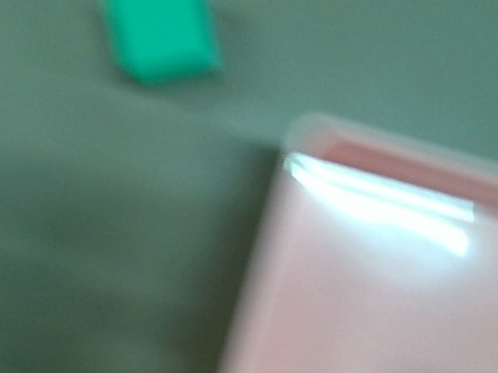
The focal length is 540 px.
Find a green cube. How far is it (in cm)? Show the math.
Location: (155, 10)
Edge pixels: (110, 36), (209, 14)
Span in the image = √((209 − 110)² + (36 − 14)²) = 101 px
Real span ≈ 5.5 cm
Depth = focal length × real span / span in the image = 540 × 5.5 / 101 = 29.4 cm
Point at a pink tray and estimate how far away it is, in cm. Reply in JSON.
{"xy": [427, 362], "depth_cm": 35.9}
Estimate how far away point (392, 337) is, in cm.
35.7
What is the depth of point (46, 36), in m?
0.337
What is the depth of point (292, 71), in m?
0.334
